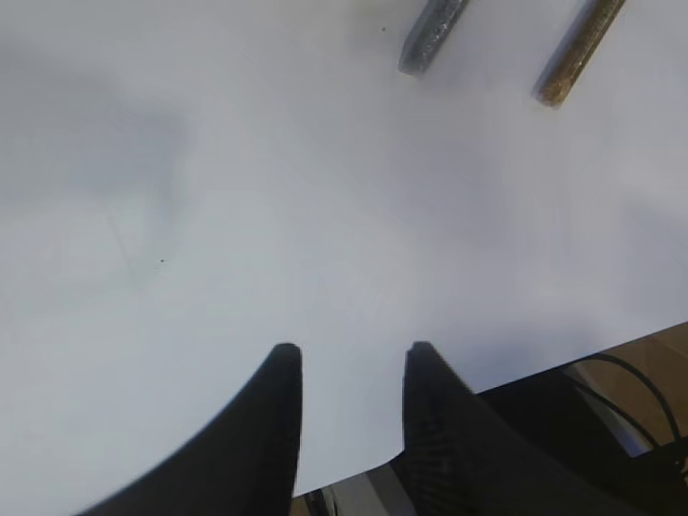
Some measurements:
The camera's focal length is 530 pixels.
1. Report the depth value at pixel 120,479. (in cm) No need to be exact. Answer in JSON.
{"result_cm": 30}
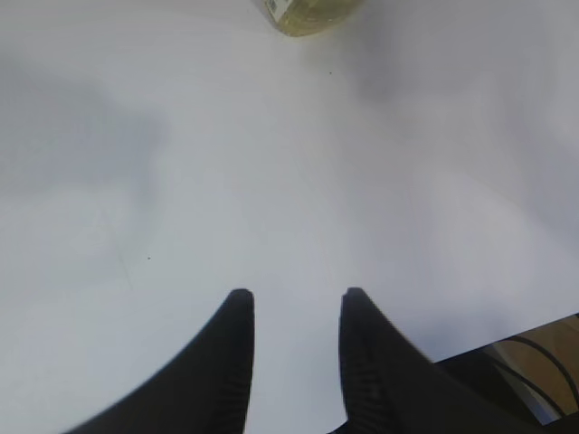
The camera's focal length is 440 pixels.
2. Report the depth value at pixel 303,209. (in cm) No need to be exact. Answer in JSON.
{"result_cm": 31}
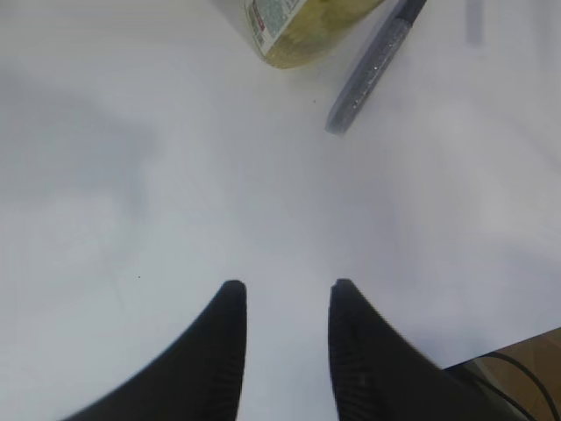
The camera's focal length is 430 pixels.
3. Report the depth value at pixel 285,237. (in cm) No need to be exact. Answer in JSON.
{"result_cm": 32}
